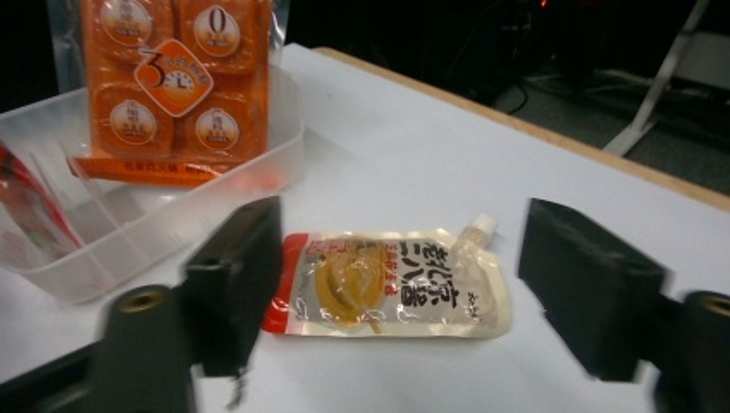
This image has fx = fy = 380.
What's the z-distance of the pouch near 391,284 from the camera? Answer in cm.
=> ~24.5 centimeters
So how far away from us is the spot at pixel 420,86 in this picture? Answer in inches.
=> ~20.6 inches
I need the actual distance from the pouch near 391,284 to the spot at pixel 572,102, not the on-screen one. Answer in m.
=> ~1.751 meters
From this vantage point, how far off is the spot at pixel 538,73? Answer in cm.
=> ~182.9 centimeters
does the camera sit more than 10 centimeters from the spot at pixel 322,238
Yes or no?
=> yes
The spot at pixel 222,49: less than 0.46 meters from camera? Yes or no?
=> yes
